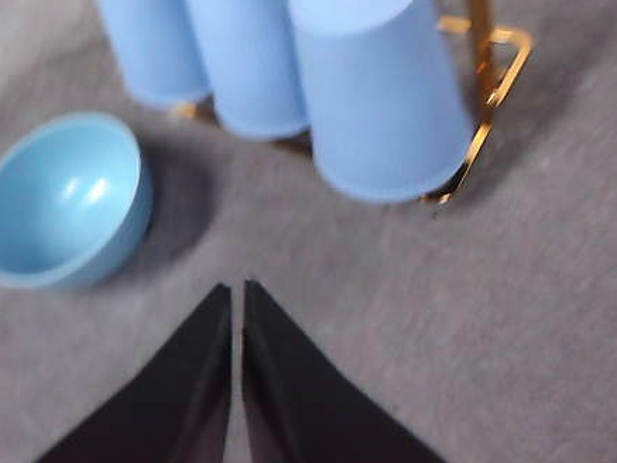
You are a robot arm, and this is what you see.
how much left or right till im lined up with the upside-down cup at [379, 69]
=> Probably 6.0cm to the right.
What is the distance between the camera and the upside-down cup at [379, 69]?
=> Its depth is about 26.5cm.
